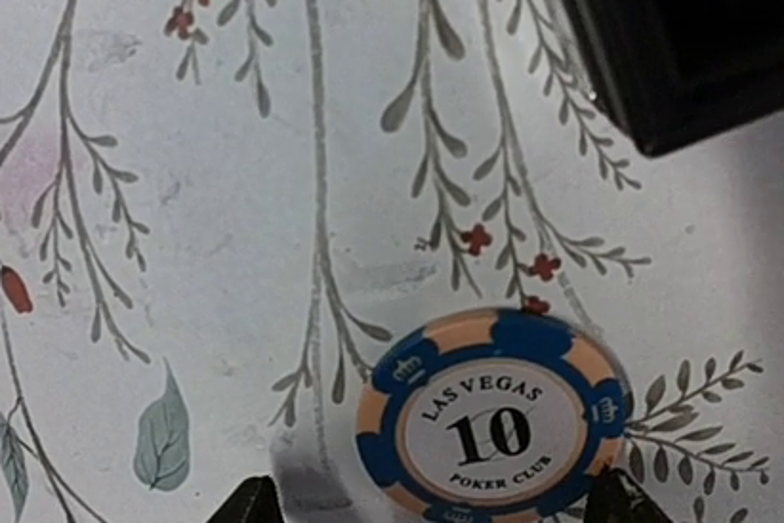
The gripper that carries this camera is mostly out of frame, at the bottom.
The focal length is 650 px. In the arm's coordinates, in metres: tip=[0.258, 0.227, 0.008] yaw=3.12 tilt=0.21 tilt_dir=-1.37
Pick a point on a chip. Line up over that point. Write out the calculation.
Chip: pixel (495, 411)
Going straight down, the gripper lands at: (434, 495)
Error right in the image ≈ 0.009 m
Error up in the image ≈ 0.017 m
Image right, in the arm's axes = (cos(yaw), sin(yaw)) = (cos(3.12), sin(3.12)) = (-1.000, 0.022)
Image up, in the arm's axes = (-sin(yaw), cos(yaw)) = (-0.022, -1.000)
Move = error right * image right + error up * image up = 0.009 * (-1.000, 0.022) + 0.017 * (-0.022, -1.000) = (-0.009, -0.017) m
New position = tip + move = (0.258, 0.227) + (-0.009, -0.017) = (0.249, 0.210) m
Length of the move = sqrt((-0.009)^2 + (-0.017)^2) = 0.019 m
Lined up already (within 0.02 m)? 0.019 < 0.02, so yes
